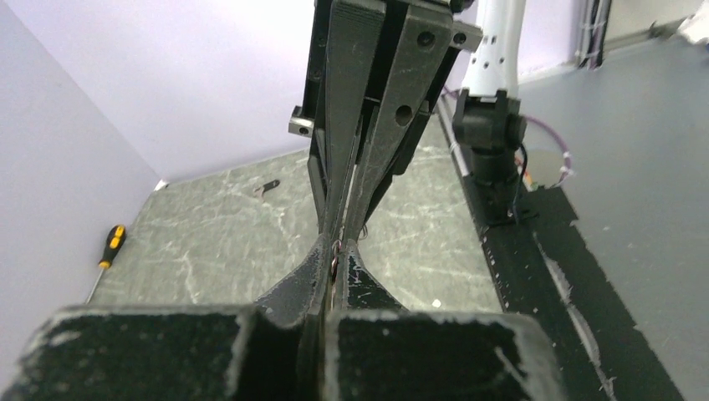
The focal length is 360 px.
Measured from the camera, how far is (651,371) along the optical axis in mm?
329

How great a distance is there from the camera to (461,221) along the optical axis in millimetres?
526

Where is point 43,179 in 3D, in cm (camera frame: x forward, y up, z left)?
(64.2, 4.3, 55.8)

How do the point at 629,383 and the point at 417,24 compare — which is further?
the point at 629,383

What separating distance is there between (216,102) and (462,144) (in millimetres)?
553

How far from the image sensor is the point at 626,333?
0.36 meters

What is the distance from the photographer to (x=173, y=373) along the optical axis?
0.03 metres

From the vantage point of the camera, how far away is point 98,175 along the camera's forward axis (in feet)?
2.46

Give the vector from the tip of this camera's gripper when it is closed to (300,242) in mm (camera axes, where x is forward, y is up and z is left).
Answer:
(447, -48, 81)

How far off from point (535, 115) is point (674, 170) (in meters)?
0.23

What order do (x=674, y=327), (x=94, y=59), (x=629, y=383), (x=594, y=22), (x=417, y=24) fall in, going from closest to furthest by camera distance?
(x=417, y=24)
(x=629, y=383)
(x=674, y=327)
(x=594, y=22)
(x=94, y=59)

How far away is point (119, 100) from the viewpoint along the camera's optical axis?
2.557ft

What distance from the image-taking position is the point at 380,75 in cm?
16.4

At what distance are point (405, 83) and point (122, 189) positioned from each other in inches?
33.20

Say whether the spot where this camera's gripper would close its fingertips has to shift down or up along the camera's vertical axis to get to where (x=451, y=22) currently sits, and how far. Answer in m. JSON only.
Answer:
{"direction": "up", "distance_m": 0.094}

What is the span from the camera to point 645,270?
39.4 centimetres

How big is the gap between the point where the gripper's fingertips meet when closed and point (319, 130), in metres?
0.08

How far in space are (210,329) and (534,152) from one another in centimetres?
62.9

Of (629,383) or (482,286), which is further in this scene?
(482,286)

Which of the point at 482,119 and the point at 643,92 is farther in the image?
the point at 643,92

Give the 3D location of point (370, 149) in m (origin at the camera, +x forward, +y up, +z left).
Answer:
(0.167, 0.025, -0.008)

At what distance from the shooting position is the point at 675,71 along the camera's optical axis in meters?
0.61

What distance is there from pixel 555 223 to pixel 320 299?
0.47 metres

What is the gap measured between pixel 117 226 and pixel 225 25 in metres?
0.47

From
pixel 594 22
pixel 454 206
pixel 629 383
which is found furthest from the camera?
pixel 594 22

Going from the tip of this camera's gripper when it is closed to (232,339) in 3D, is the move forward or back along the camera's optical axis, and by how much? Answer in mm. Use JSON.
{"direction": "back", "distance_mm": 117}

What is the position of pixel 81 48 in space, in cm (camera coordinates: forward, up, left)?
(70.3, 30.5, 53.6)
